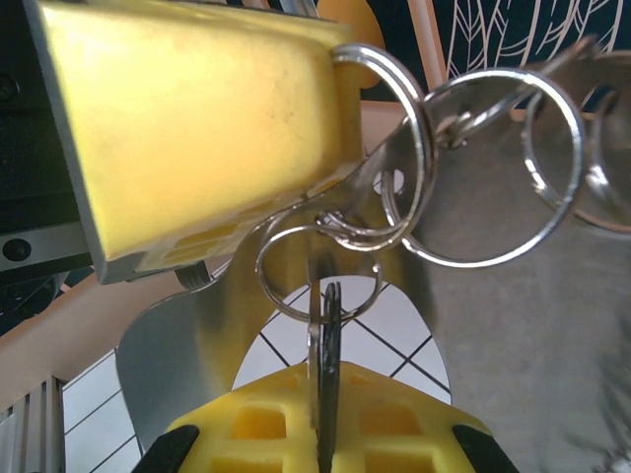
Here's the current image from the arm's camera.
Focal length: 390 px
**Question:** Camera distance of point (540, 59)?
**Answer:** Approximately 44.4 cm.

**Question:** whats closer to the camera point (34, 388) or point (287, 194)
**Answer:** point (287, 194)

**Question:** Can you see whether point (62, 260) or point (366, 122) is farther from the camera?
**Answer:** point (366, 122)

